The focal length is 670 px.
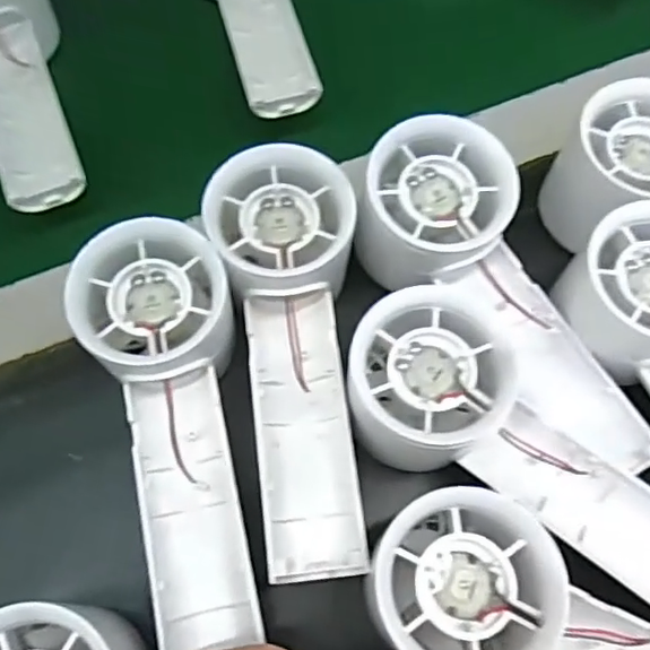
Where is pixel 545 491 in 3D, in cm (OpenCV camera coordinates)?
(7.8, 5.9, 24.2)

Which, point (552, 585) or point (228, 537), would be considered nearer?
point (552, 585)

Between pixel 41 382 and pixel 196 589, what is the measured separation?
4.58 inches

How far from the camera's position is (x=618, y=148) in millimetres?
279

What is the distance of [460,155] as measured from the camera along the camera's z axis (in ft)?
0.879

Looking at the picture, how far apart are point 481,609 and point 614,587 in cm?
5.2

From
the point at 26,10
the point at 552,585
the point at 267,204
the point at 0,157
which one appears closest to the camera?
the point at 552,585

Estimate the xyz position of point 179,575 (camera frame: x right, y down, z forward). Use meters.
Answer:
(-0.050, 0.085, 0.226)

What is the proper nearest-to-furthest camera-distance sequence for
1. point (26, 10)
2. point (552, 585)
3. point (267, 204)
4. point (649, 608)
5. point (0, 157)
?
point (552, 585) → point (649, 608) → point (267, 204) → point (0, 157) → point (26, 10)

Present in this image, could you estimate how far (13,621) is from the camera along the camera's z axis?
7.82 inches

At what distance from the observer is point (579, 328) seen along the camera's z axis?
0.269 metres

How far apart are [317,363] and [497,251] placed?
0.086m

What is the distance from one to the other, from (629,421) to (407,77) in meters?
0.290

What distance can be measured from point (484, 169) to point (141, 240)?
135 mm

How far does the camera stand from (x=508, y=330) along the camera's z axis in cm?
27.6

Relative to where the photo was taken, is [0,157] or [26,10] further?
[26,10]

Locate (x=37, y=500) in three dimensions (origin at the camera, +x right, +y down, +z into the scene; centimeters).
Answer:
(-12.4, 7.5, 28.3)

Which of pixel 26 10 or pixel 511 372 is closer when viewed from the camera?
pixel 511 372

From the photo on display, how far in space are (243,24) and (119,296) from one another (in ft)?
0.550

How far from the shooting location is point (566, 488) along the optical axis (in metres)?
0.243

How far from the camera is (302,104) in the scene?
1.054 feet

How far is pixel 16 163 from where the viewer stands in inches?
12.05

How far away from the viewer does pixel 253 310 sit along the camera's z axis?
0.261m
